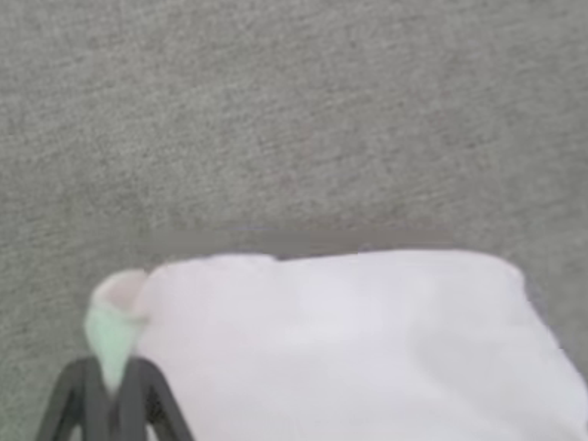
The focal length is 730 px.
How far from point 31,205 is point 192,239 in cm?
3.9

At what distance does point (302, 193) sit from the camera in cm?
18.6

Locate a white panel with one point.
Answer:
(342, 407)

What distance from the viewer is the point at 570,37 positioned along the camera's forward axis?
0.729ft

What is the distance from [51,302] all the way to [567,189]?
0.454 ft

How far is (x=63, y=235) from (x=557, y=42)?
0.473 ft

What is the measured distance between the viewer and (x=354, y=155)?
7.64 inches

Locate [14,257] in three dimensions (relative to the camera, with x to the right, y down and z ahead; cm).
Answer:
(-6.4, 0.8, 16.0)

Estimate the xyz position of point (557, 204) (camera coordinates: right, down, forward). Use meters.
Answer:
(0.067, -0.004, 0.211)

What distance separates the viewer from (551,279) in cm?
20.5

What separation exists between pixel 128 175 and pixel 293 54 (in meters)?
0.053

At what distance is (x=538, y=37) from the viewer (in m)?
0.218

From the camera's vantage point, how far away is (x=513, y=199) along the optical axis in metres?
0.206

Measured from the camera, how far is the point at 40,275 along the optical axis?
0.529 feet

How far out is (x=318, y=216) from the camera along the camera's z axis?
187mm
